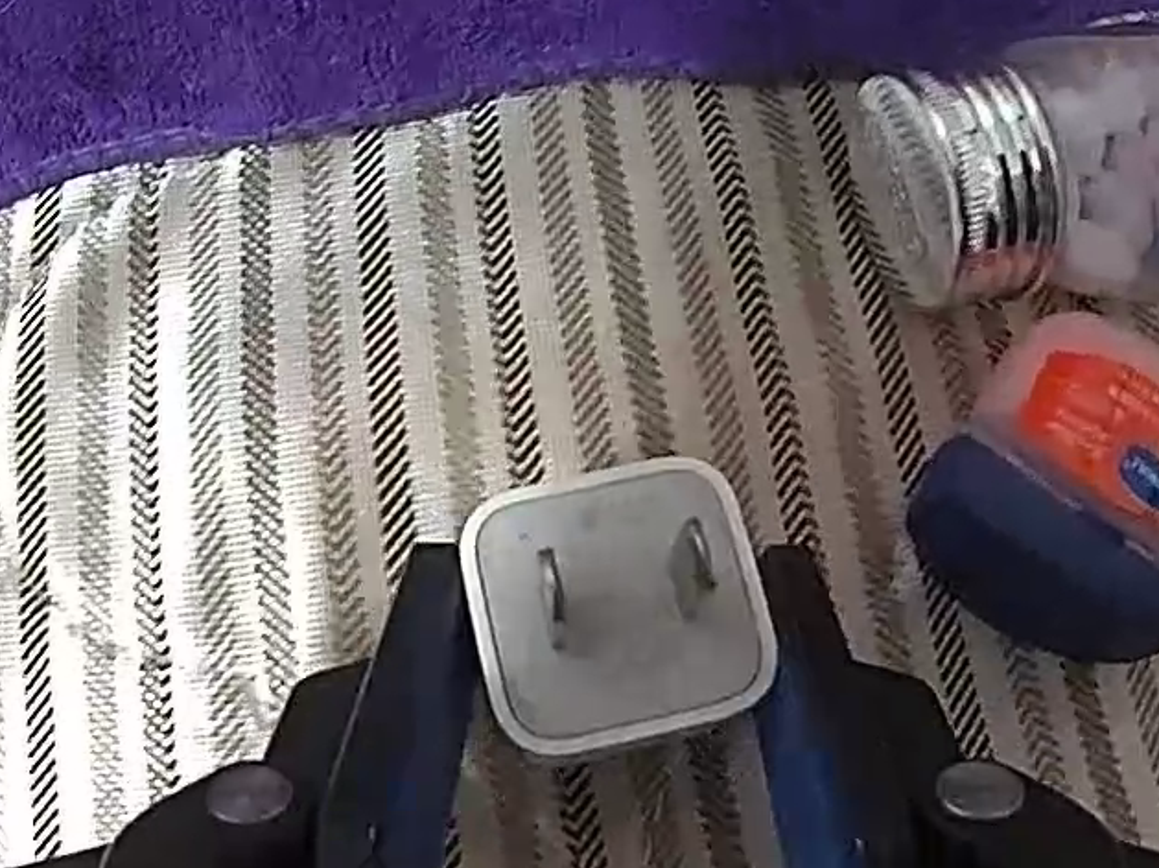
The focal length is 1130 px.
<question>If a robot misplaced the white charger plug onto the blue lid's location, which direction in the image fixes it, right or left?</question>
<answer>left</answer>
<question>Suppose a fan blew on the blue lid from the side that faces away from the centre of the picture. Which way would it get pushed, right or left?</question>
<answer>left</answer>
